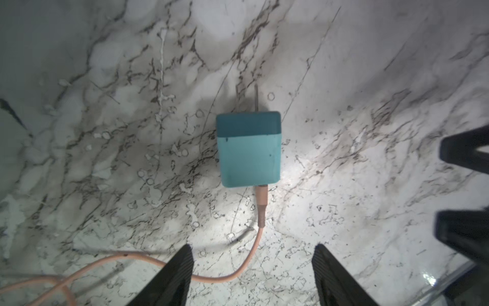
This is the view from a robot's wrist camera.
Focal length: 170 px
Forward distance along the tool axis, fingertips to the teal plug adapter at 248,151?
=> 2.9 cm from the fingertips.
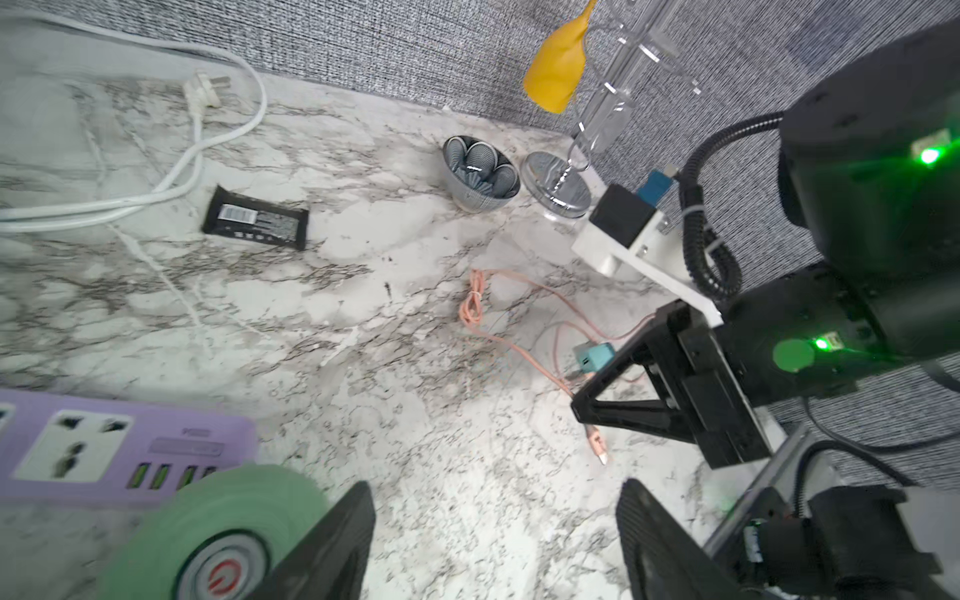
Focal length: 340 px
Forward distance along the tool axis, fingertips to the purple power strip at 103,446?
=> 6.8 cm from the fingertips.
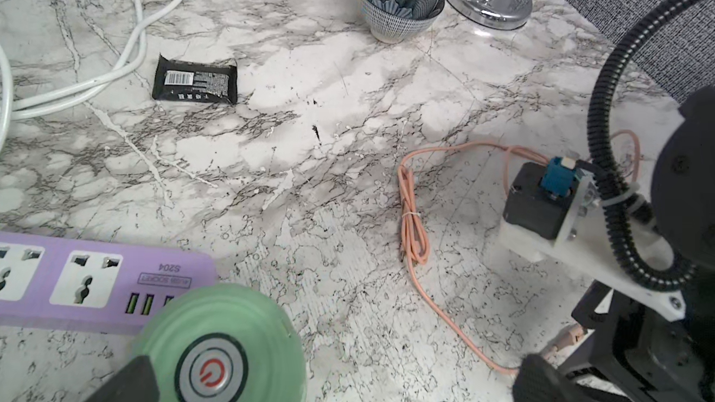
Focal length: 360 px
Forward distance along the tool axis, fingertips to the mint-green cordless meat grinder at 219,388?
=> 2.9 cm from the fingertips.
